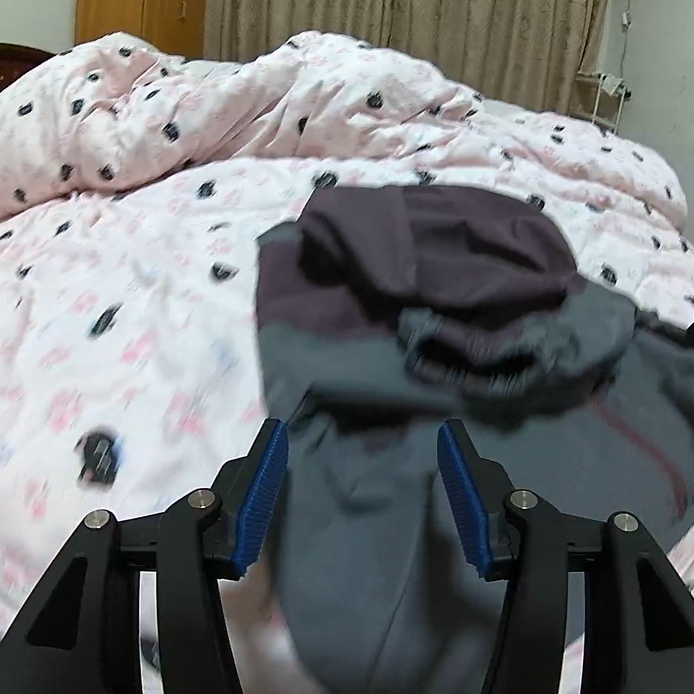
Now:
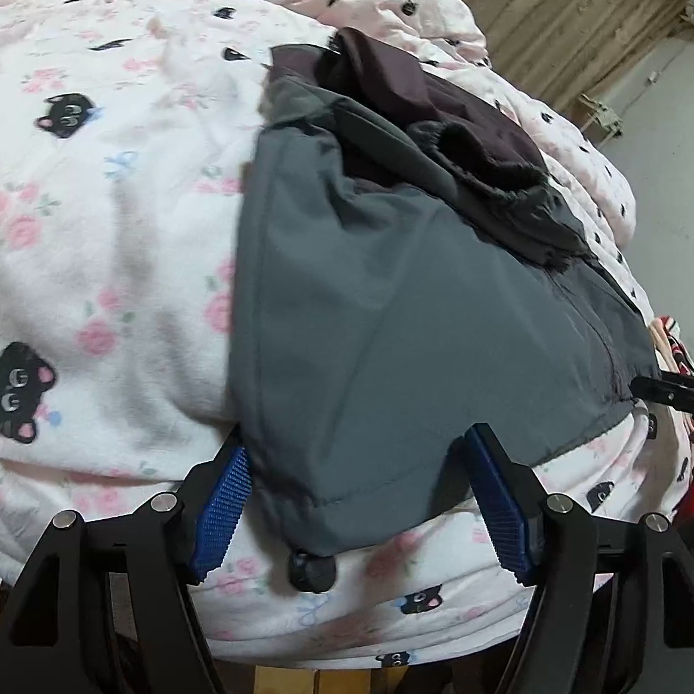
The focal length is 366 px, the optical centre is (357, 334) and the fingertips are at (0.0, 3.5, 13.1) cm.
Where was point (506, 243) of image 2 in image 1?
[537, 407]
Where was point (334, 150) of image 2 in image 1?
[327, 434]
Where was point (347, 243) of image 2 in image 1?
[357, 552]
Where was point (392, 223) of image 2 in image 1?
[395, 502]
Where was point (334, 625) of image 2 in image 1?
out of view
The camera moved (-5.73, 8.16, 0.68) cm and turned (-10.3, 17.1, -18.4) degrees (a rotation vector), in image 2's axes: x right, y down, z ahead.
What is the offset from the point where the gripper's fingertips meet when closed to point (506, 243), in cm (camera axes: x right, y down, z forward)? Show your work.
In image 1: (537, 407)
Lens distortion: too large to triangulate
Depth by eye ≈ 18.9 cm
Right of the camera ≈ 8.3 cm
Down from the camera ≈ -5.1 cm
Offset = (right, down, depth) - fingertips = (8.3, -5.1, 18.9) - (0.0, 3.5, 13.1) = (8.3, -8.6, 5.8) cm
Would the fingertips close on that exact spot? no
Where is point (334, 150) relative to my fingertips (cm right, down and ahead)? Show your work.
In image 1: (327, 434)
Lens distortion: too large to triangulate
Depth by eye ≈ 13.5 cm
Right of the camera ≈ -0.9 cm
Down from the camera ≈ -7.5 cm
Offset = (right, down, depth) - fingertips = (-0.9, -7.5, 13.5) - (0.0, 3.5, 13.1) = (-0.9, -11.0, 0.4) cm
Would the fingertips close on that exact spot? no
